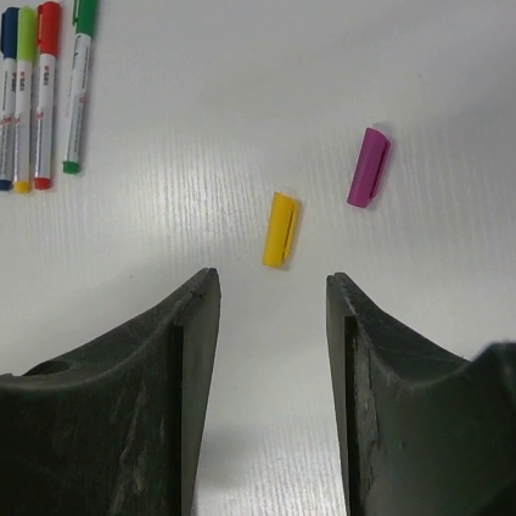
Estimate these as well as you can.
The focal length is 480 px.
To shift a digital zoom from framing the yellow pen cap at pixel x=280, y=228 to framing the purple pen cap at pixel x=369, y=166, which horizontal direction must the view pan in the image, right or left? right
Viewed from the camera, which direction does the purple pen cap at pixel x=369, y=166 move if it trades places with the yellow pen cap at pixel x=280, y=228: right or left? left
